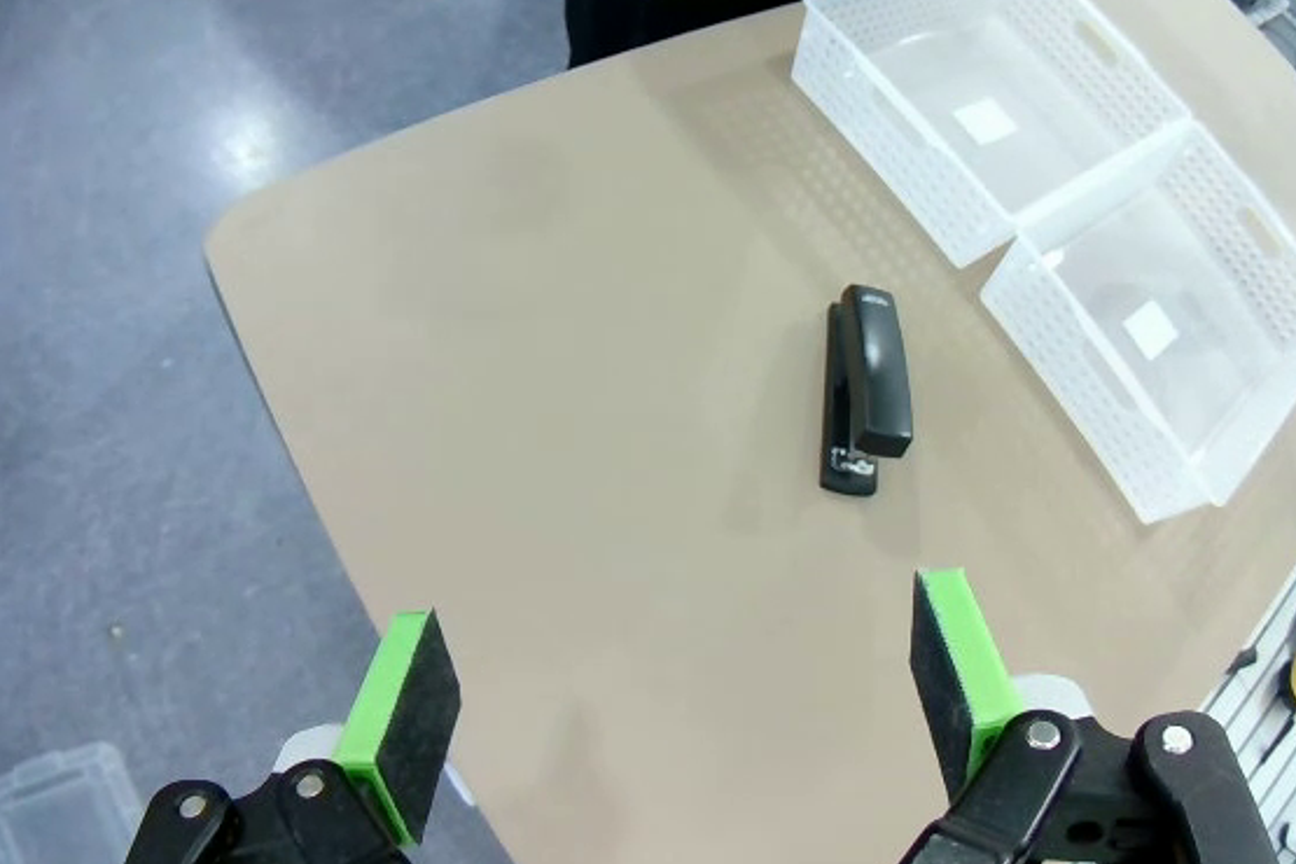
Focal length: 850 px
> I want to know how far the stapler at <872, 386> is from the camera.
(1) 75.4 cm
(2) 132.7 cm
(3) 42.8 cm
(3) 42.8 cm
